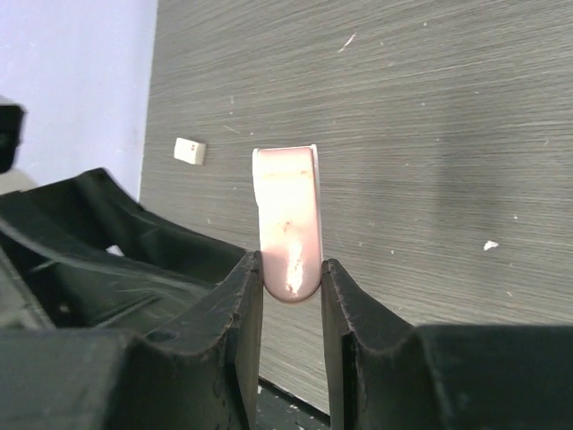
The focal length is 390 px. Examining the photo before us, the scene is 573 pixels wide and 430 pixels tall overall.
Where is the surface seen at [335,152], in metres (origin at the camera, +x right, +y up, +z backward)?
(0.050, 0.063, -0.392)

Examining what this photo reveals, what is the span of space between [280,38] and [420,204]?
0.27 metres

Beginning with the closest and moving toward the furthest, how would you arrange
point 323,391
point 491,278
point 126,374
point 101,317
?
point 126,374, point 101,317, point 491,278, point 323,391

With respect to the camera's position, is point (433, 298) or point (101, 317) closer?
point (101, 317)

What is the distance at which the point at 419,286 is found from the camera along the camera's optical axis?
12.66 inches

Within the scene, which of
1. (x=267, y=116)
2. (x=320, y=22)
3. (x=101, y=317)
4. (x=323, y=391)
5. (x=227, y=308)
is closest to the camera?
(x=227, y=308)

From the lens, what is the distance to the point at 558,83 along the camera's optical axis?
0.26 m

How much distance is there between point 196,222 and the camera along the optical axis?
1.843 ft

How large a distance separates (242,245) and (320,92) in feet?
0.68

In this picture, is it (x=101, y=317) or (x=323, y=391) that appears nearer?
(x=101, y=317)

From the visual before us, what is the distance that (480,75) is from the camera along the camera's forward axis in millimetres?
296

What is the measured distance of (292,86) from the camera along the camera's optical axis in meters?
0.44

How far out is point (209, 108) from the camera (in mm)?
555

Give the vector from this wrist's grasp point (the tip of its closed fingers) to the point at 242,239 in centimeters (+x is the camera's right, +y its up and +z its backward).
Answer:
(-5.8, -1.1, -33.9)

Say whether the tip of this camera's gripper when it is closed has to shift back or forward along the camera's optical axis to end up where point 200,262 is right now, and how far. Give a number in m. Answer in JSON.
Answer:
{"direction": "forward", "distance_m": 0.090}

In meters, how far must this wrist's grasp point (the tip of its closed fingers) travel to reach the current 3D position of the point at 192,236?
0.11

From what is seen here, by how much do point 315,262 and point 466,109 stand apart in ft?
0.75

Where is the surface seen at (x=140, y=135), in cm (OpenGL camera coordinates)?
(-26.3, 14.3, -70.8)

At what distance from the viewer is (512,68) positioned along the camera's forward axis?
0.28 m

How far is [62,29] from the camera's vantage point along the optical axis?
0.65 meters

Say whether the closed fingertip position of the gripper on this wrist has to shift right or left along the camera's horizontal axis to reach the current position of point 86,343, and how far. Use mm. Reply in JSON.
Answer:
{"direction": "left", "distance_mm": 20}

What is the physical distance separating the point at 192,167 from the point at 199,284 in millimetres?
410

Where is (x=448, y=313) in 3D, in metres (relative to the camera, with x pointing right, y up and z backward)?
(0.130, -0.079, -0.303)

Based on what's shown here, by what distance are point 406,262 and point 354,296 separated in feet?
0.81

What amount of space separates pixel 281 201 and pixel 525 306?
0.22 meters

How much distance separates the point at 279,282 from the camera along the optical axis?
0.475ft

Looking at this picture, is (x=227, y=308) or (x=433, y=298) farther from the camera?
(x=433, y=298)
